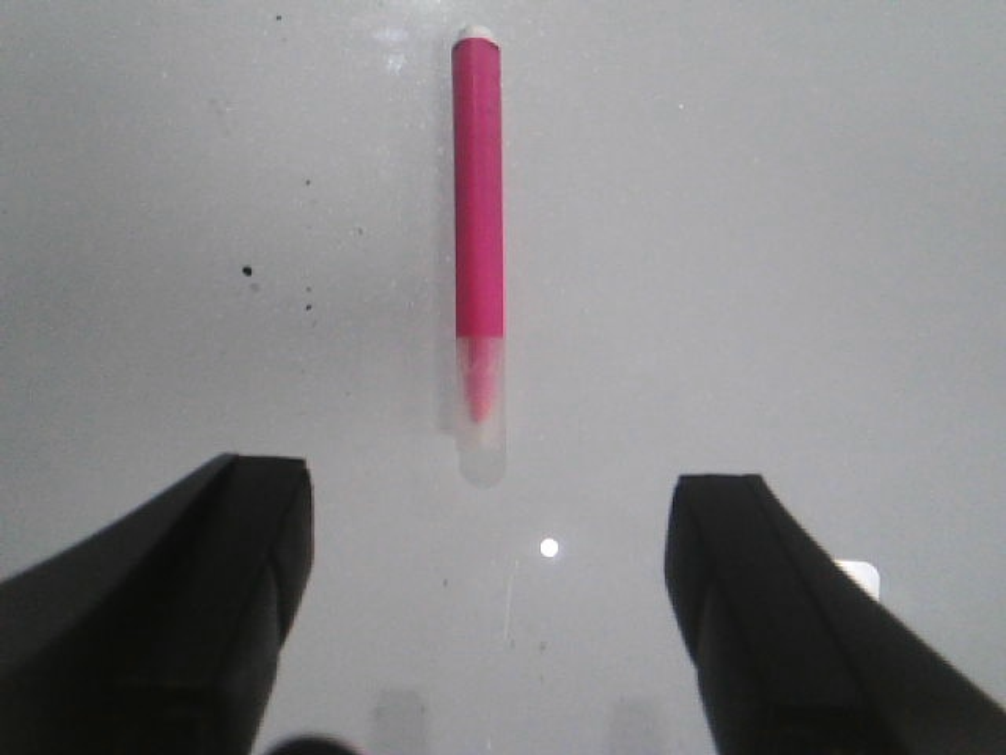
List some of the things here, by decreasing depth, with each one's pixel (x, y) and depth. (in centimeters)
1. white plastic object: [865, 574], 25.2 cm
2. pink pen: [480, 265], 24.4 cm

